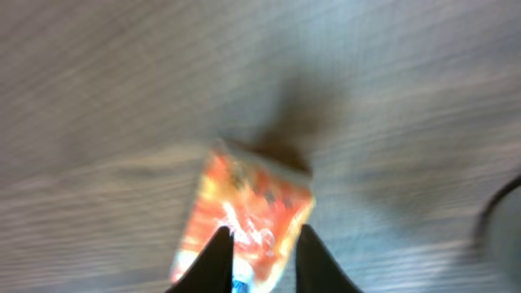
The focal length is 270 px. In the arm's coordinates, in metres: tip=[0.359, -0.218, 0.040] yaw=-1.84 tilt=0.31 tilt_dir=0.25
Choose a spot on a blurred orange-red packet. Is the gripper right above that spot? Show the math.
Blurred orange-red packet: at (243, 216)
Spot straight below the gripper: (268, 209)
Offset right in the picture ≈ -0.012 m
Offset up in the picture ≈ -0.005 m
Picture right, in the arm's axes = (cos(yaw), sin(yaw)) = (cos(-1.84), sin(-1.84)) = (-0.266, -0.964)
Picture up, in the arm's axes = (-sin(yaw), cos(yaw)) = (0.964, -0.266)
Move = offset right · picture right + offset up · picture up = -0.012 · (-0.266, -0.964) + (-0.005) · (0.964, -0.266) = (-0.002, 0.013) m
Target = tip + move = (0.359, -0.218) + (-0.002, 0.013) = (0.357, -0.205) m
Length of the move = √((-0.002)² + 0.013²) = 0.013 m
Lined up (within 0.02 m)? 0.013 < 0.02, so yes
